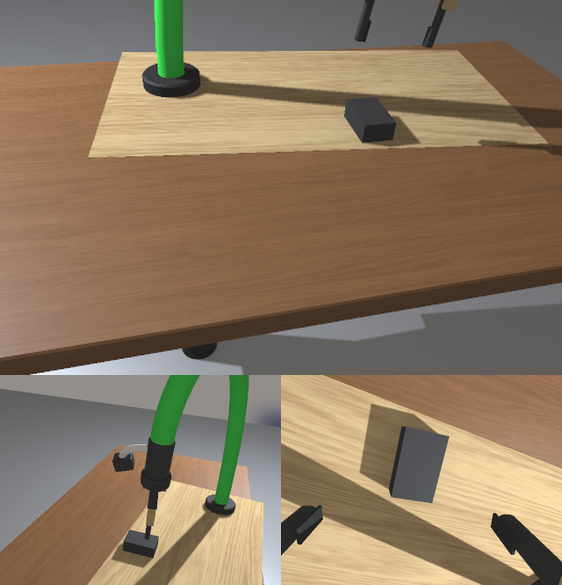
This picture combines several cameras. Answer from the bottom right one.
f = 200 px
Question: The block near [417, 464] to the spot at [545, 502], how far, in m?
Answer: ~0.203 m

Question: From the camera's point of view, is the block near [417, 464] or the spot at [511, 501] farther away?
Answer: The spot at [511, 501]

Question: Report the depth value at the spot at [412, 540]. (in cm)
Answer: ~26.3 cm

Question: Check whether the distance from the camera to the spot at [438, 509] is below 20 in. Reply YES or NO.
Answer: YES

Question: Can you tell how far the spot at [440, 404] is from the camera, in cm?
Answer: ~22.9 cm

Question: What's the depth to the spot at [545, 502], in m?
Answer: ~0.300 m

